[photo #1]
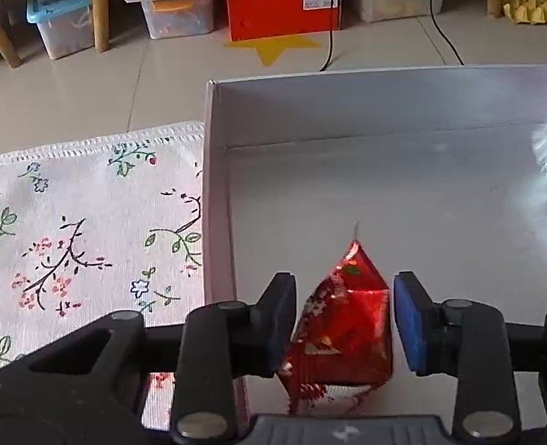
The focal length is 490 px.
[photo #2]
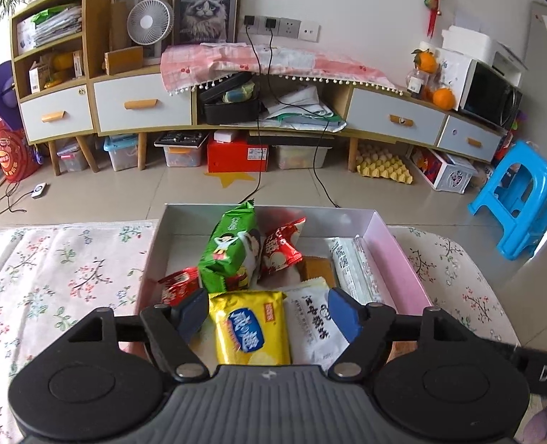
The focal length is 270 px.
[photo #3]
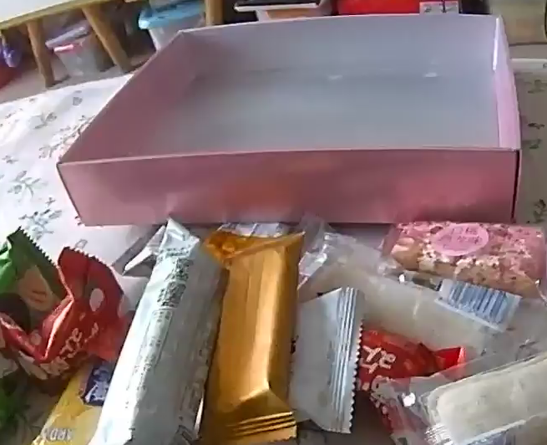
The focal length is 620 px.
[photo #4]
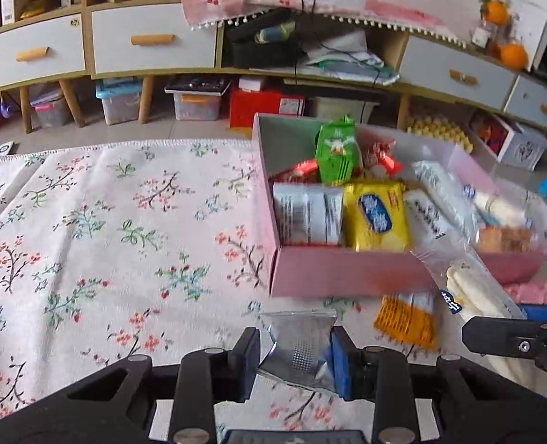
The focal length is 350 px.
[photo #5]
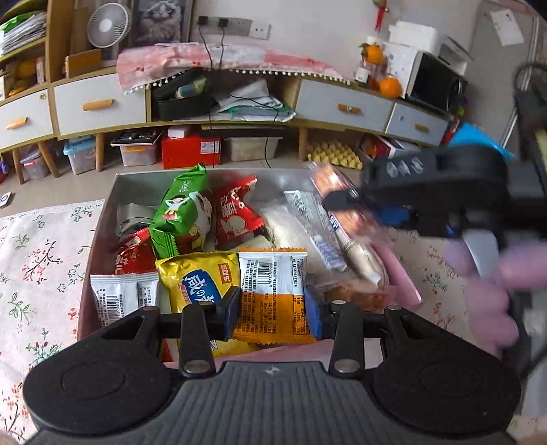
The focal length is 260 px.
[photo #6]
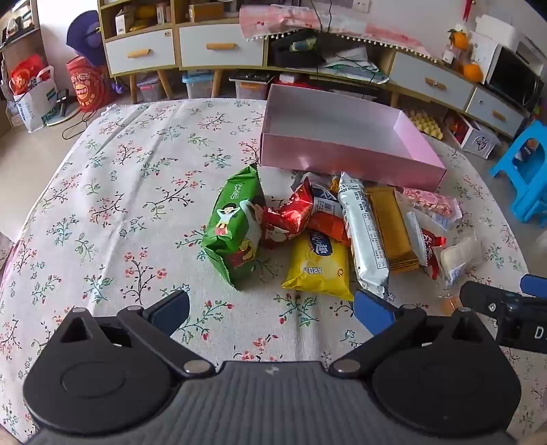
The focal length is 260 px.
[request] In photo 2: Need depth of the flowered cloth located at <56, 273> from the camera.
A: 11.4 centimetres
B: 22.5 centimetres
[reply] B
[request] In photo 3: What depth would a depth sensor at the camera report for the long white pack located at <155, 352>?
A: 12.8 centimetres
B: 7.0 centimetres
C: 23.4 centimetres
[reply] C
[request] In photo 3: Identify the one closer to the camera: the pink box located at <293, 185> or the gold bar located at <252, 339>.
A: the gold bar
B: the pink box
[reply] A
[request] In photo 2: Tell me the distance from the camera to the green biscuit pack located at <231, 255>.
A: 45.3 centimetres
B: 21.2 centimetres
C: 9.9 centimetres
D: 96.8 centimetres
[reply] B
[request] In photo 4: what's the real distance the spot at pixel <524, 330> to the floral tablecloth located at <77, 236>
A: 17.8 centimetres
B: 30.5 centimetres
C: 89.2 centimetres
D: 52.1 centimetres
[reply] B
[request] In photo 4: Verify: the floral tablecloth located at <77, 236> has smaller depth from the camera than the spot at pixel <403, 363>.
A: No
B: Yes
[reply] A
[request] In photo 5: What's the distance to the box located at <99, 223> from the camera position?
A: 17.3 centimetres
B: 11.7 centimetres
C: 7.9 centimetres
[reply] A
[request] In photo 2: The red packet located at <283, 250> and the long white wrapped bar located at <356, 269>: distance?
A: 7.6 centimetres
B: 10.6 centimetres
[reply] A
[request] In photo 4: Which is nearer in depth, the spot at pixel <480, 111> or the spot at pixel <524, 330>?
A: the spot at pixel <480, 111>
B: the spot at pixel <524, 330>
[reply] B
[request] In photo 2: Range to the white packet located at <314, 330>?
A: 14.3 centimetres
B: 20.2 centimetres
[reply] B
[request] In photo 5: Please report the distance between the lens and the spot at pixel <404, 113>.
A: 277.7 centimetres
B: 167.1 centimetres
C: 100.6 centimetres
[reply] C
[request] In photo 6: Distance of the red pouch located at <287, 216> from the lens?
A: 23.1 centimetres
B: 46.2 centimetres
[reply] A
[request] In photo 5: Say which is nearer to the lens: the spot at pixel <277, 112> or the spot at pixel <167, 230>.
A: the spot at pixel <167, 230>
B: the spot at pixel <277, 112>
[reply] A
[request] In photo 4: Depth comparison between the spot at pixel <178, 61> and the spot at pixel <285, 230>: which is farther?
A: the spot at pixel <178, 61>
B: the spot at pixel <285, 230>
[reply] A
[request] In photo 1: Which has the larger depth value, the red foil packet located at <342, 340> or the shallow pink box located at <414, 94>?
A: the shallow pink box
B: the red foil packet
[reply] A
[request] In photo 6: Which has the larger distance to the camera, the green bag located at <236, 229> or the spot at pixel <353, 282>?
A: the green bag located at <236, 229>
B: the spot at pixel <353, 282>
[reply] B
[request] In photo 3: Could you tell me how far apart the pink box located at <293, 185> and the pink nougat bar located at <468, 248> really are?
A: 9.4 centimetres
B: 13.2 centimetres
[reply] A
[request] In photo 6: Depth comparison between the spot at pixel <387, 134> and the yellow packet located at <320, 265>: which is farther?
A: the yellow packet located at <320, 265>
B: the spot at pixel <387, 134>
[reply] B
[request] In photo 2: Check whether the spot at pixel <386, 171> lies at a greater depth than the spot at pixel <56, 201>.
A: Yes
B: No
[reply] A
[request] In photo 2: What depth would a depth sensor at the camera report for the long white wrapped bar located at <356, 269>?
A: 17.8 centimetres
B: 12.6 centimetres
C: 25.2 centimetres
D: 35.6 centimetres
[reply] C
